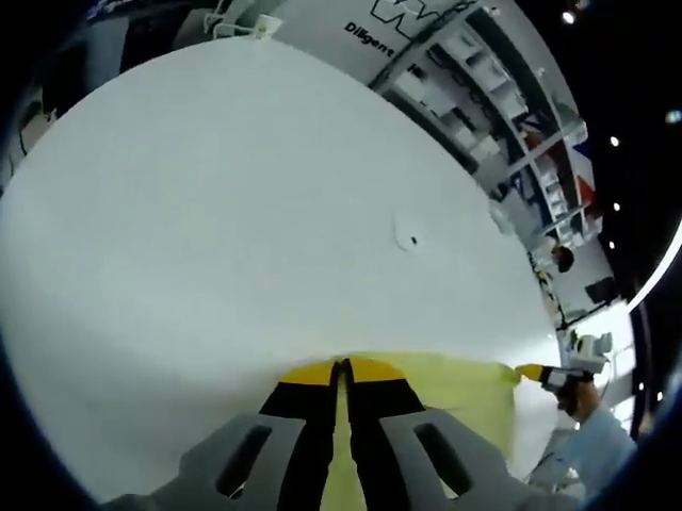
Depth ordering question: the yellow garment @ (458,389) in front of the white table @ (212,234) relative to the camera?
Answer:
No.
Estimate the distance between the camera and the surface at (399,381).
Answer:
84 mm.
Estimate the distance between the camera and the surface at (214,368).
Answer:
99 mm.
